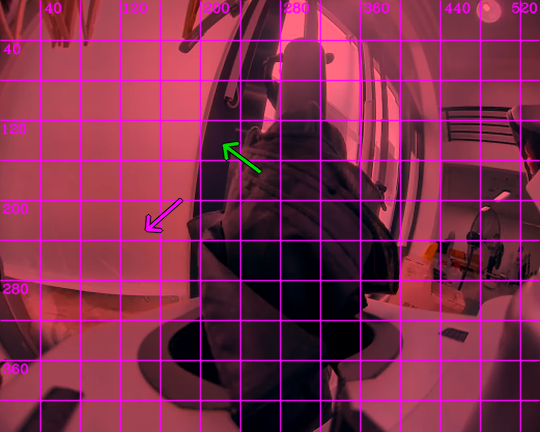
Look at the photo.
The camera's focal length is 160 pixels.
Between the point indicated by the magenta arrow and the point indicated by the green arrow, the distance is 12.2 in.
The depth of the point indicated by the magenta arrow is 14.5 in.
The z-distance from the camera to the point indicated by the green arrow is 14.3 in.
